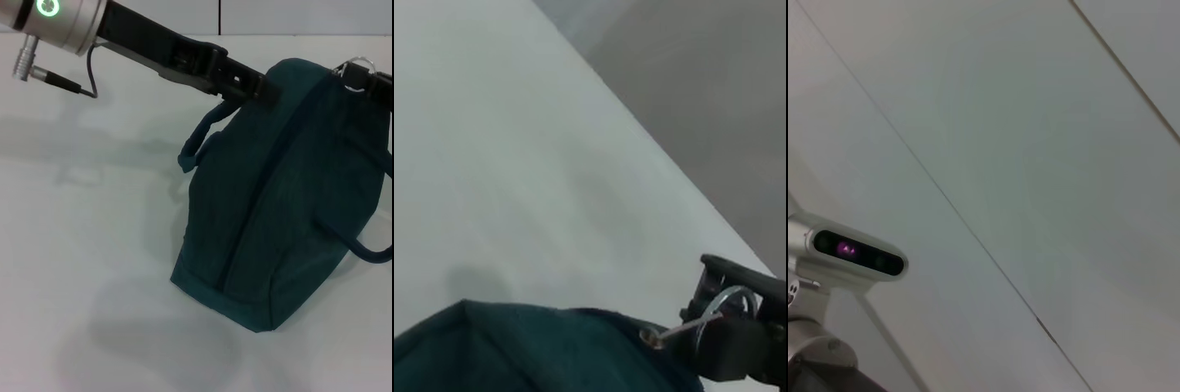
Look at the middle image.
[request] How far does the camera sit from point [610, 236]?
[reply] about 65 cm
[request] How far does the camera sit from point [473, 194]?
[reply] about 56 cm
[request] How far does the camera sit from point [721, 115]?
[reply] about 160 cm
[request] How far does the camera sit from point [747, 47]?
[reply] about 154 cm
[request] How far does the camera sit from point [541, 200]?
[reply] about 61 cm
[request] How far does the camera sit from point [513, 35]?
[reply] about 73 cm
